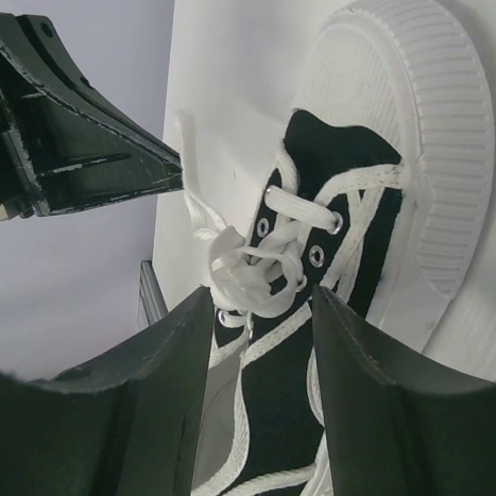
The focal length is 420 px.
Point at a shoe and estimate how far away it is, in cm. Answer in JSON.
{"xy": [373, 208], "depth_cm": 14.0}
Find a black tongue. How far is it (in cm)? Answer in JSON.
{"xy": [323, 150], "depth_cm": 16.5}
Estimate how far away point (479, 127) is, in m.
0.13
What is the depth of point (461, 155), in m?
0.13
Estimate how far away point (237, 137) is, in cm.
34.9
